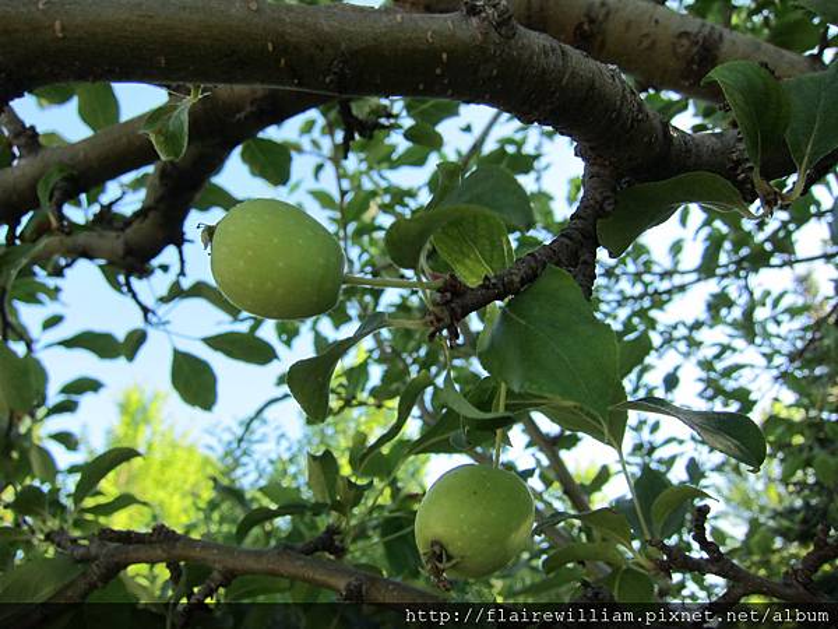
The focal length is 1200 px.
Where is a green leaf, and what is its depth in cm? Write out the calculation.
Pixel: (555, 345)
Opposite edges: (509, 302), (611, 399)
Size in pixels = √((611 − 509)² + (399 − 302)²) = 141 px
True size ≈ 4.1 cm
Depth = focal length × true size ÷ size in pixels = 1200 × 4.1 ÷ 141 = 34.9 cm
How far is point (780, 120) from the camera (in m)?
0.398
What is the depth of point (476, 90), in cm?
39.8
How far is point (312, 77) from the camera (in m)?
0.377
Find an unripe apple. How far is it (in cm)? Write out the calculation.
Pixel: (275, 260)
Opposite edges: (214, 228), (338, 292)
Size in pixels = √((338 − 214)² + (292 − 228)²) = 140 px
True size ≈ 4.2 cm
Depth = focal length × true size ÷ size in pixels = 1200 × 4.2 ÷ 140 = 36.0 cm
